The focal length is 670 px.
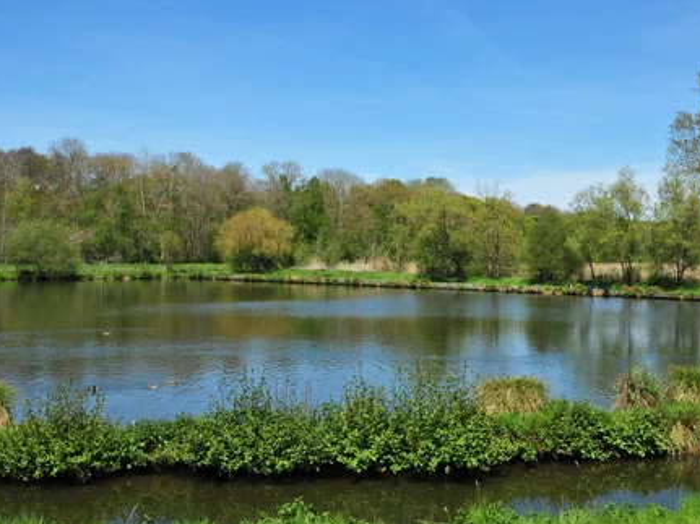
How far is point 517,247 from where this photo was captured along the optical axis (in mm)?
65986

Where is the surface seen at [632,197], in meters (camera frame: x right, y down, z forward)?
(24.75, -5.67, 57.49)

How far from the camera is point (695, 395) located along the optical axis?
16186mm

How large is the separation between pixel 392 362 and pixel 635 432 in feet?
38.3

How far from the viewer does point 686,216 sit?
52202 millimetres

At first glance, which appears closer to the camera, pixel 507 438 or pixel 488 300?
pixel 507 438

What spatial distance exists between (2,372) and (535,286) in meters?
46.5

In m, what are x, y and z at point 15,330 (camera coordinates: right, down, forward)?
(-15.92, 3.26, 32.39)

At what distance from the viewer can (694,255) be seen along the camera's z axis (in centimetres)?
5163

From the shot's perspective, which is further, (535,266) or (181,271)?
(181,271)

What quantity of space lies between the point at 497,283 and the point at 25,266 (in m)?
47.1

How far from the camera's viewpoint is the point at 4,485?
1189cm

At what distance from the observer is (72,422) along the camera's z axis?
12555mm

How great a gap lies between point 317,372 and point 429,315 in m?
18.8

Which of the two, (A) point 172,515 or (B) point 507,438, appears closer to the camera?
(A) point 172,515

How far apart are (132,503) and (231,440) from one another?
6.23 feet

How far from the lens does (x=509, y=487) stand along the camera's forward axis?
11.8m

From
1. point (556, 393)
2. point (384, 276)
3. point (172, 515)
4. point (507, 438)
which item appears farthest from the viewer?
point (384, 276)

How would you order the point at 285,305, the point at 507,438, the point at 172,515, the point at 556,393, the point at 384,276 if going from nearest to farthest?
the point at 172,515 < the point at 507,438 < the point at 556,393 < the point at 285,305 < the point at 384,276

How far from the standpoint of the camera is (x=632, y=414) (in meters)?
13.7

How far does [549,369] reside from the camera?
22644 millimetres

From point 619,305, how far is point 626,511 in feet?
131

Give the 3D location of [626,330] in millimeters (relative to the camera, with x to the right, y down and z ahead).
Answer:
(13948, 3451, 33118)
